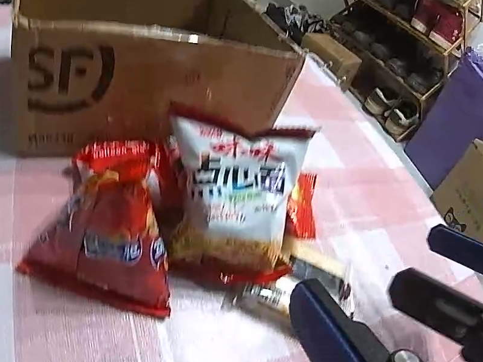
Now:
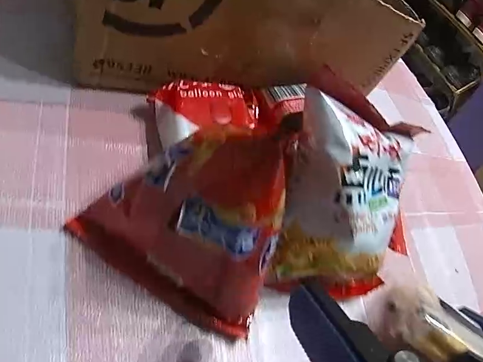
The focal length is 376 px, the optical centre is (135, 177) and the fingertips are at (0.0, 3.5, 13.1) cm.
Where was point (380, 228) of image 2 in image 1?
[249, 217]
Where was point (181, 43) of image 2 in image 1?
[90, 115]
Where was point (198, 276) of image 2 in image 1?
[114, 280]
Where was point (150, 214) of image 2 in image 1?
[67, 247]
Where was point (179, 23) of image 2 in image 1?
[85, 100]
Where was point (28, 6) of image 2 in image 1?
out of view
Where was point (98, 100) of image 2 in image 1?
[37, 165]
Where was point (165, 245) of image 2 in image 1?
[85, 265]
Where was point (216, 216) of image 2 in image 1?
[105, 240]
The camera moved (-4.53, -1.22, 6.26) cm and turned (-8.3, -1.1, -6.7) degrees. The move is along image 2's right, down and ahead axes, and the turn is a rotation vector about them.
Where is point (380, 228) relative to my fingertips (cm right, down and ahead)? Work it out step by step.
Same point in image 1: (249, 217)
Lens distortion: too large to triangulate
Estimated depth: about 14.5 cm
Right of the camera: about 11.3 cm
Down from the camera: about 2.4 cm
From the fingertips = (right, down, depth) - fingertips = (11.3, 2.4, 14.5) - (0.0, 3.5, 13.1) = (11.3, -1.1, 1.4) cm
Would the fingertips close on that exact spot? no
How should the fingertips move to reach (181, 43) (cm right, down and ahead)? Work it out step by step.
Same point in image 1: (90, 115)
Lens distortion: small
Without the rotation = (90, 115) rotated by (8.3, 1.1, 6.7) degrees = (107, 53)
Disparity in x = 107 - 181 = -74 px
Pixels from centre = 107 - 135 = -28 px
Depth = (focal length * move right - pixels from centre * move ahead) / disparity = (376 * (-4.53) - (-28) * 6.26) / (-74) = (-1703.28 - (-175.28)) / (-74) = -1528 / (-74) = 20.6 cm
Right of the camera: about 2.7 cm
Down from the camera: about -7.7 cm
From the fingertips = (right, down, depth) - fingertips = (2.7, -7.7, 20.6) - (0.0, 3.5, 13.1) = (2.7, -11.2, 7.5) cm
Would the fingertips close on that exact spot? no
